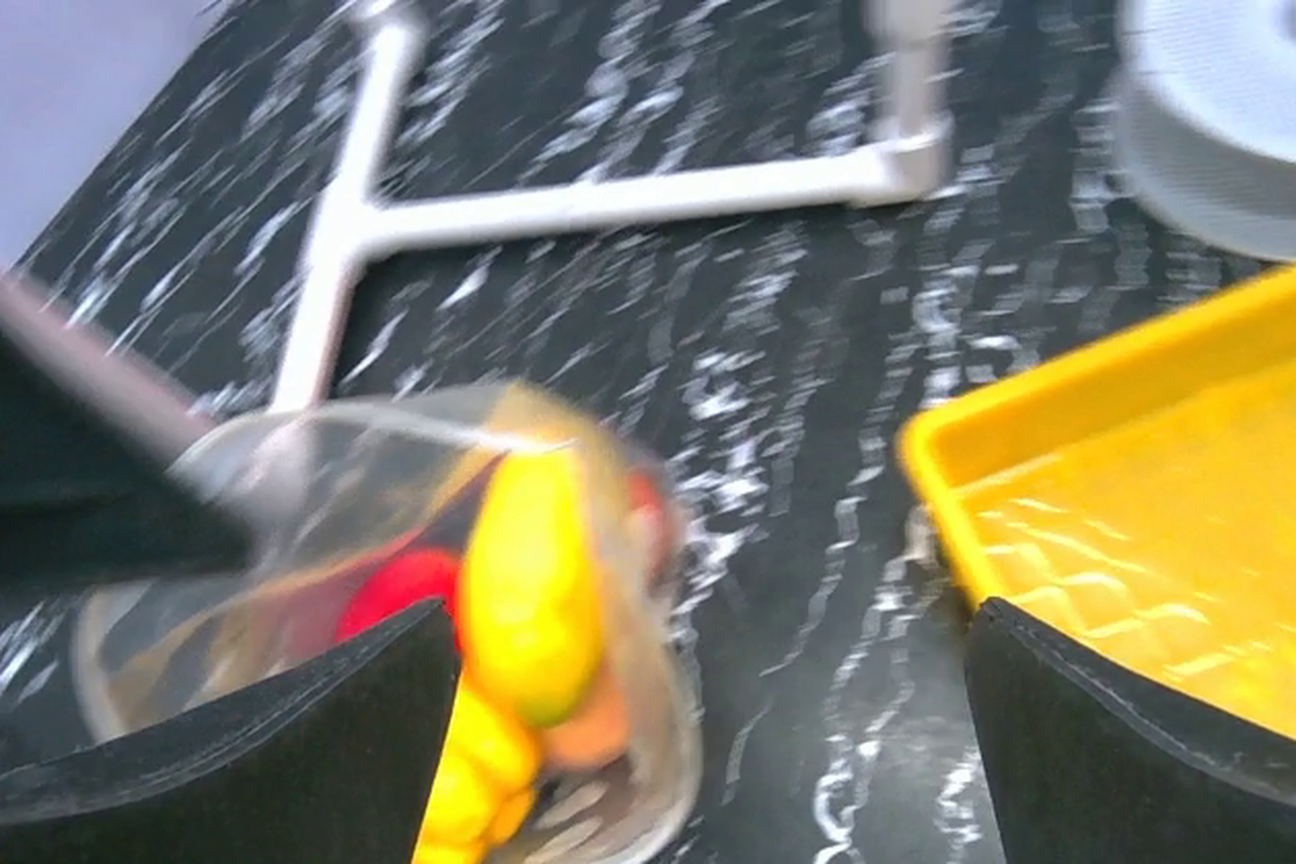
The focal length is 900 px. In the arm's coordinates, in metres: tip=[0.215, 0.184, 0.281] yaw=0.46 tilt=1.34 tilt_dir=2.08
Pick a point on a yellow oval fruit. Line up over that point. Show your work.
Yellow oval fruit: pixel (527, 581)
Spot straight below the gripper: (833, 812)
Error right in the image ≈ -0.090 m
Error up in the image ≈ 0.066 m
Image right, in the arm's axes = (cos(yaw), sin(yaw)) = (cos(0.46), sin(0.46)) = (0.896, 0.444)
Image up, in the arm's axes = (-sin(yaw), cos(yaw)) = (-0.444, 0.896)
Move = error right × image right + error up × image up = -0.090 × (0.896, 0.444) + 0.066 × (-0.444, 0.896) = (-0.110, 0.019) m
Target = tip + move = (0.215, 0.184) + (-0.110, 0.019) = (0.105, 0.203) m
Length of the move = √((-0.110)² + 0.019²) = 0.112 m
Lined up to begin with (within 0.02 m)? 0.112 ≥ 0.02, so no
